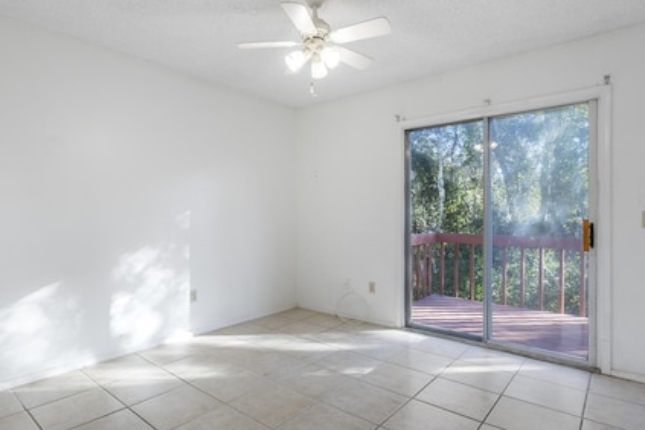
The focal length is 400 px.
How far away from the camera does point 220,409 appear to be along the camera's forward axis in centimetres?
232

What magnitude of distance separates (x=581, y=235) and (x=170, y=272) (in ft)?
10.9

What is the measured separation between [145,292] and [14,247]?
104cm

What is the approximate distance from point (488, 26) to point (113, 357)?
3.70m

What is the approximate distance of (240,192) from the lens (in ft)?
13.4

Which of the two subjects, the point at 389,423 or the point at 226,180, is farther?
the point at 226,180

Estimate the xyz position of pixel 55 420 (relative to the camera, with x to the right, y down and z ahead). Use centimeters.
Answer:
(-151, 115, 213)

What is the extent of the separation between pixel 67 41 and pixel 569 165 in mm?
3871

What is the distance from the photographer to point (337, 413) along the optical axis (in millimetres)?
2320

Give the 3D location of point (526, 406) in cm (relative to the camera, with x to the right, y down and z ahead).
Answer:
(121, 114, 249)

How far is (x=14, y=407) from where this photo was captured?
223cm

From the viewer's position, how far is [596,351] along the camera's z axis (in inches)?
120

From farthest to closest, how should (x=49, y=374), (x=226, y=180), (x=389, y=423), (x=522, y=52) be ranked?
(x=226, y=180)
(x=522, y=52)
(x=49, y=374)
(x=389, y=423)

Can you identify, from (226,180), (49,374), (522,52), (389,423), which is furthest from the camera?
(226,180)

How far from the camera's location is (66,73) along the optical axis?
8.90 ft

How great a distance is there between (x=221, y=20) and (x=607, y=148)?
2.83m

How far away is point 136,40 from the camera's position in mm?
2821

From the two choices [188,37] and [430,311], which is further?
[430,311]

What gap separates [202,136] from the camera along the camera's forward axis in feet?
12.1

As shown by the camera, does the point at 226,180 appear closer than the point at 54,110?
No

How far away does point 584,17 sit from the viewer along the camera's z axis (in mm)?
2714

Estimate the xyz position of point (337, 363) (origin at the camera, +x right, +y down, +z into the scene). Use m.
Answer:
(0.10, 1.12, 3.04)

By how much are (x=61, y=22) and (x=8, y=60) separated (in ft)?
1.40
